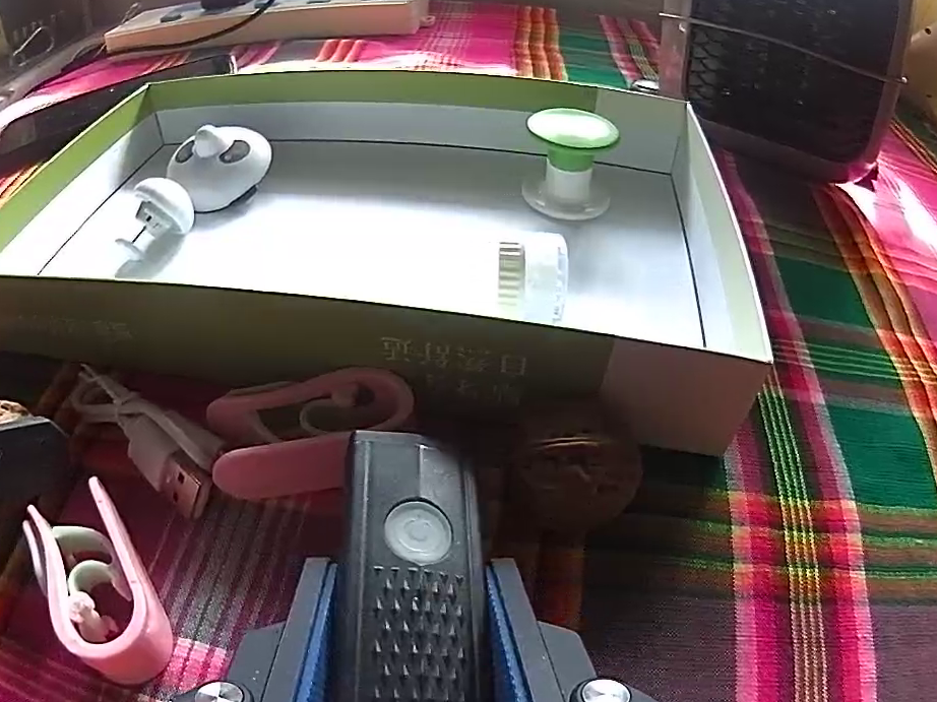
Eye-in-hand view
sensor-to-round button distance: 0.110 m
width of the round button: 0.013 m
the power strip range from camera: 0.375 m
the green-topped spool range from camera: 0.198 m
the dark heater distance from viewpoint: 0.190 m
